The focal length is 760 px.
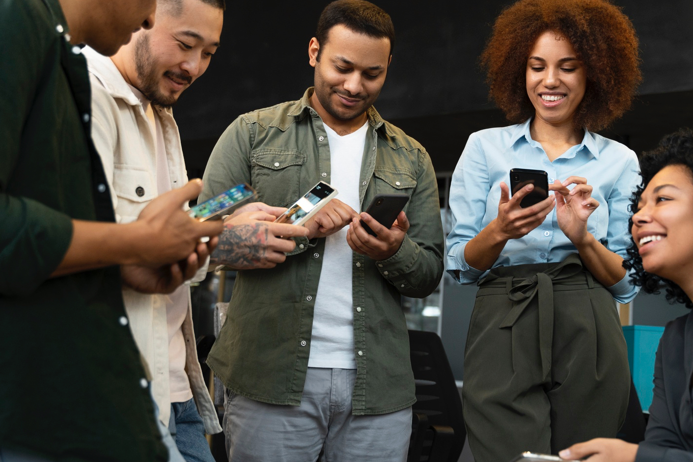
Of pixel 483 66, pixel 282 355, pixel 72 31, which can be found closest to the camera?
pixel 72 31

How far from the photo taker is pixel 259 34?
6.73m

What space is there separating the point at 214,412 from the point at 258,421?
240 mm

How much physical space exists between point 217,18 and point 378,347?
3.15 feet

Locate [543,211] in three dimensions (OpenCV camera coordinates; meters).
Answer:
(0.50, -0.05, 1.93)

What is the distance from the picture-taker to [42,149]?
103cm

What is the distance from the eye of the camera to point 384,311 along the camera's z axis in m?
2.15

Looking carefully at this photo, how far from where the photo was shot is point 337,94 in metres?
2.21

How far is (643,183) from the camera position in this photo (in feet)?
5.94

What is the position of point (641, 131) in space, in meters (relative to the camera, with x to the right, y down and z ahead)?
(2.41, -0.82, 6.16)

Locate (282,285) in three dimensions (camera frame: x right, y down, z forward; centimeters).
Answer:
(-17, 15, 209)

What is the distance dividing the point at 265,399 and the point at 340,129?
2.68 feet

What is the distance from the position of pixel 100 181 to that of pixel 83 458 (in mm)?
395

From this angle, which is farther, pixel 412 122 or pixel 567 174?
pixel 412 122

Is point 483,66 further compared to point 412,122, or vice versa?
point 412,122

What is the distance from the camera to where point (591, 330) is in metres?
1.90

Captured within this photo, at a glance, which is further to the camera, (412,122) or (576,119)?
(412,122)

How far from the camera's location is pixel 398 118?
603 cm

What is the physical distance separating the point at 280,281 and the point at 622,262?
2.99ft

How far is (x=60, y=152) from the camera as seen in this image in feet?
3.53

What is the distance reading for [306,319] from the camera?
2.07 metres

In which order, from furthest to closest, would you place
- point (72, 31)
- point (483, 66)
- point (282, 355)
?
point (483, 66) → point (282, 355) → point (72, 31)

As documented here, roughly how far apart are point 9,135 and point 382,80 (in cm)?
144
